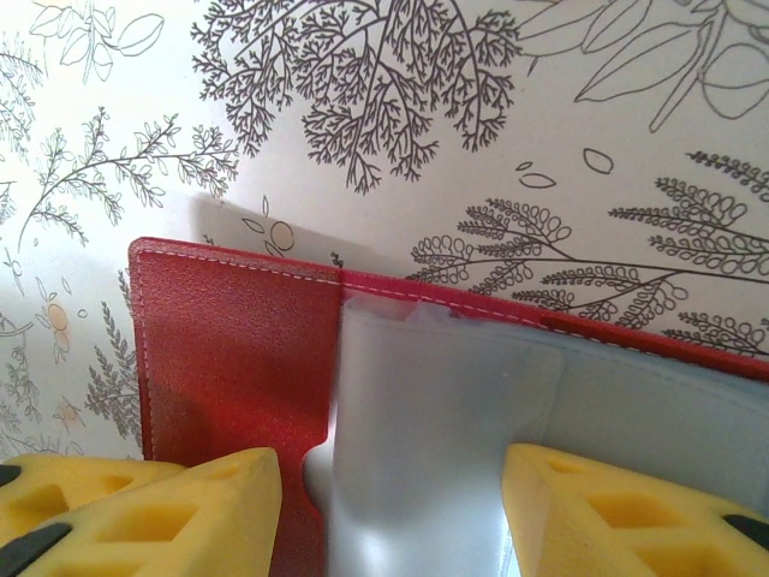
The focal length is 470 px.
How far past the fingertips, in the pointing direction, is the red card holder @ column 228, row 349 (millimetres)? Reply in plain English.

Along where the gripper points, the separation between its tips and the red card holder @ column 228, row 349 is 28 millimetres.

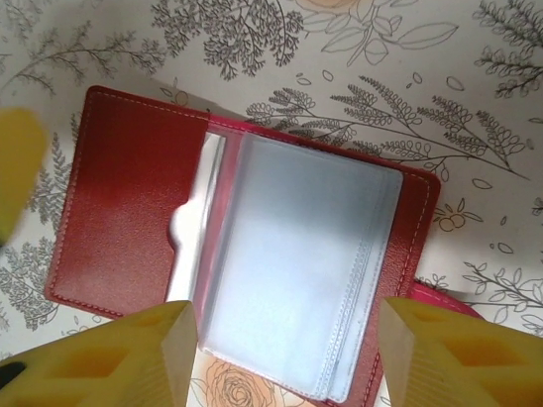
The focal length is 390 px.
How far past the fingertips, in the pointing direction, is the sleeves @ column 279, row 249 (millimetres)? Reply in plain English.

Along where the gripper points, the separation between its tips and the sleeves @ column 279, row 249 is 66 millimetres.

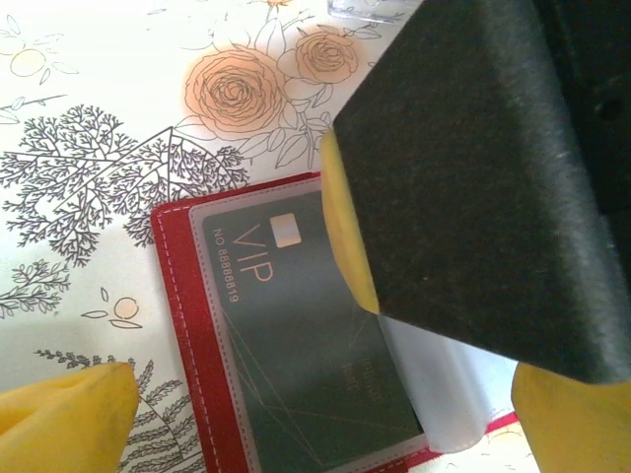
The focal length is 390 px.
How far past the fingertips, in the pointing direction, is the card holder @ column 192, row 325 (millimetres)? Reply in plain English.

Along where the gripper points, the separation between its tips and the card holder @ column 192, row 325 is 27 millimetres.

